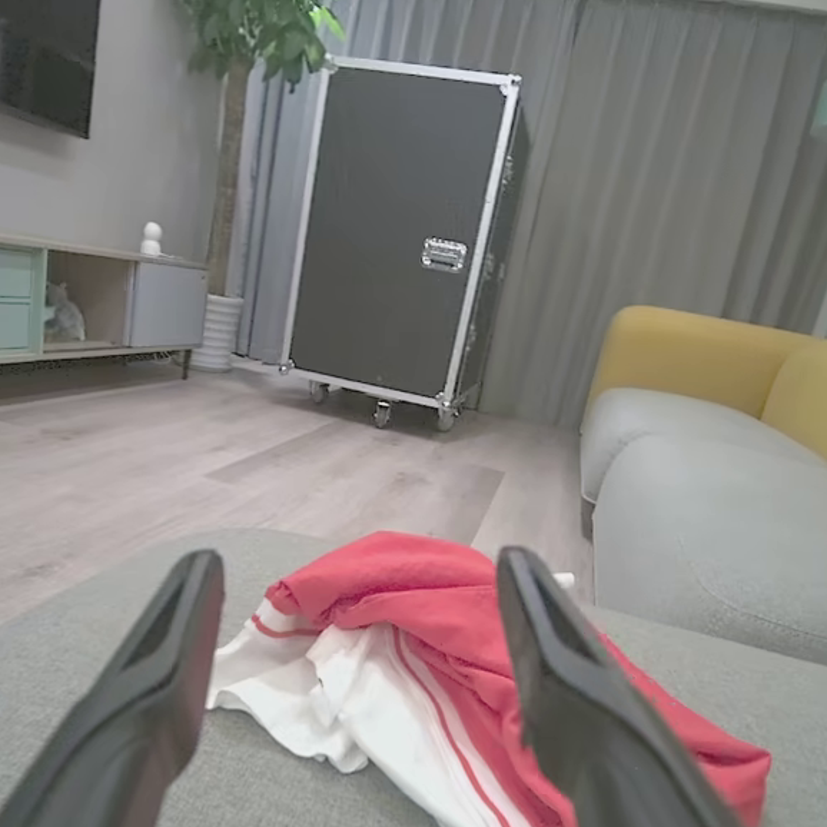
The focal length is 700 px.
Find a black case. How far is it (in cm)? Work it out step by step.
Pixel: (407, 241)
Edge pixels: (301, 227), (485, 257)
Apparent size = sqrt((485 - 301)**2 + (257 - 227)**2) = 186 px
Physical size ~ 70.9 cm
Distance from the camera = focal length * physical size / apparent size = 700 * 70.9 / 186 = 266.8 cm
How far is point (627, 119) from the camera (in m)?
3.269
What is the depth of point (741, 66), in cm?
308.9
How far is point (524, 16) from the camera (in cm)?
328.3
